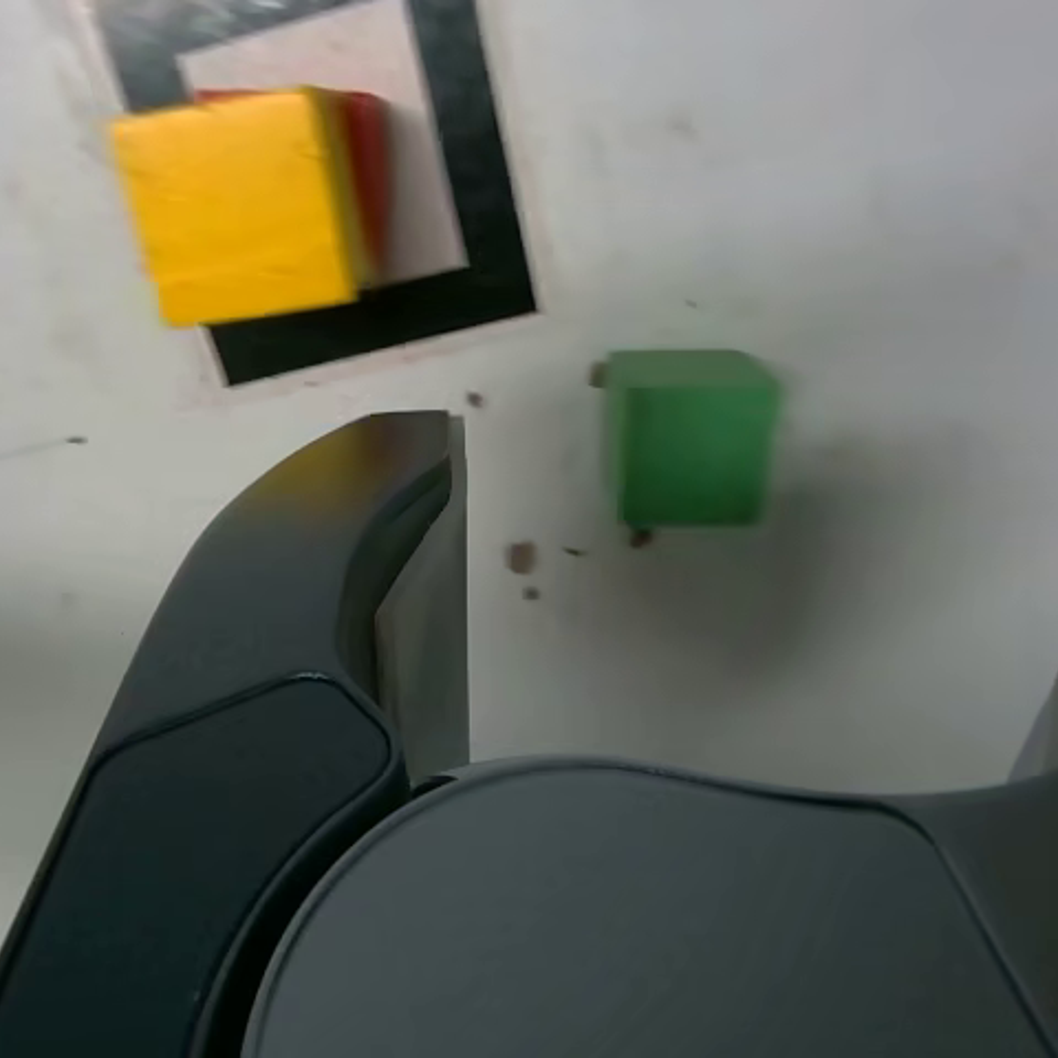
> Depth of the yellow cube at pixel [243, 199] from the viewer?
Seen from the camera, the yellow cube at pixel [243, 199] lies at a depth of 7.1 inches.
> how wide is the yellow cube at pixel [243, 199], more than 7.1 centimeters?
no
